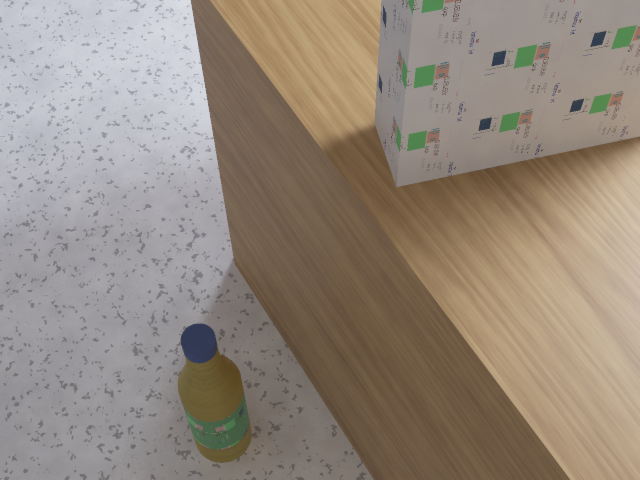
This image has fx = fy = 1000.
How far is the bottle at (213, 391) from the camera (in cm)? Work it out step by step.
Real size ≈ 5.8 cm
Edge pixels: (182, 402), (241, 383)
Size in pixels = √((241 − 182)² + (402 − 383)²) = 62 px
Depth = focal length × real size ÷ size in pixels = 1000 × 5.8 ÷ 62 = 93.5 cm
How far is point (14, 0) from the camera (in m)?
1.388
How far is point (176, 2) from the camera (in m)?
1.382
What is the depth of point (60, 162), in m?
1.242
